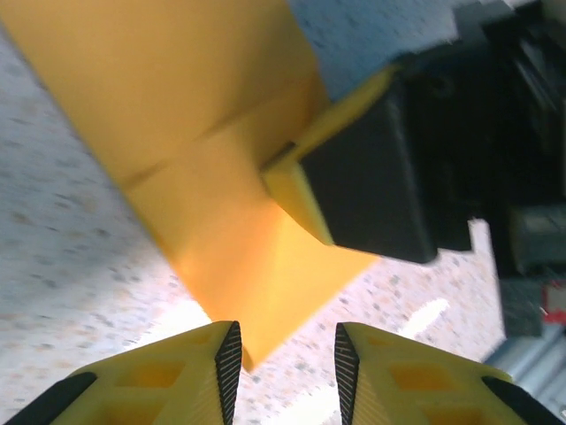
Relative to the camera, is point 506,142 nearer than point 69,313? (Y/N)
Y.
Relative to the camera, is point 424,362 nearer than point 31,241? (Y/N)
Y.
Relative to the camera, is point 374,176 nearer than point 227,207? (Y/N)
Y.
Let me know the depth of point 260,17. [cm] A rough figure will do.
14
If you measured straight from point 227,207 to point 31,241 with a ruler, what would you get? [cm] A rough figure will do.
7
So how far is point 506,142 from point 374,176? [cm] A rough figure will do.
3
